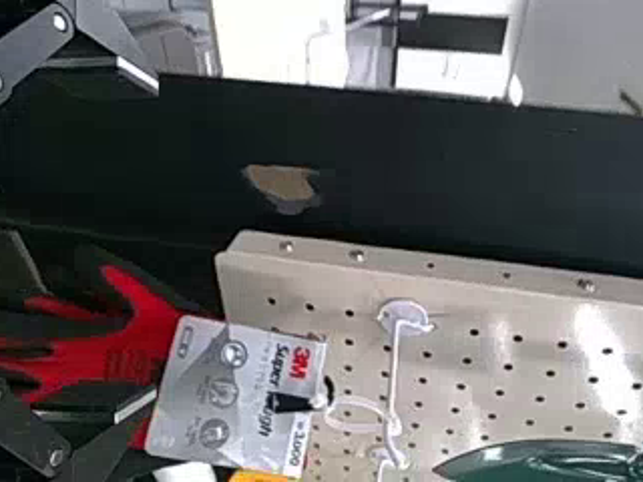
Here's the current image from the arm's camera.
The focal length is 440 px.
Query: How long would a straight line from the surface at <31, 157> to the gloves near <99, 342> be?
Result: around 19.3 cm
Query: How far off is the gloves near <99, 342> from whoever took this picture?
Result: around 25.9 cm
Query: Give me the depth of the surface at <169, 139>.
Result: around 32.2 cm
